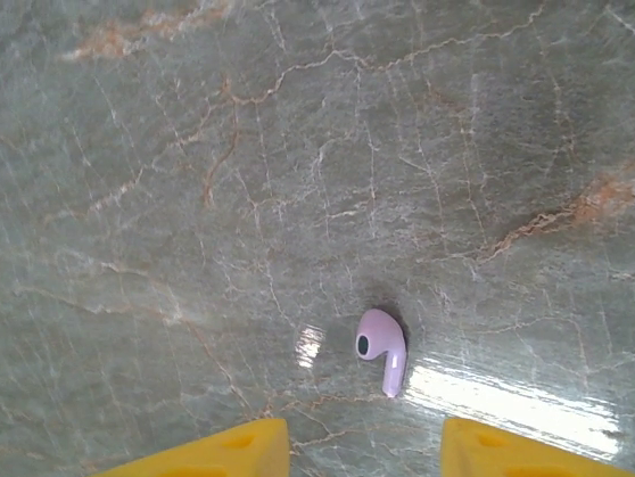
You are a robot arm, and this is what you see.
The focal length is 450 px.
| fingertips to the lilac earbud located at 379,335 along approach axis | 5cm |
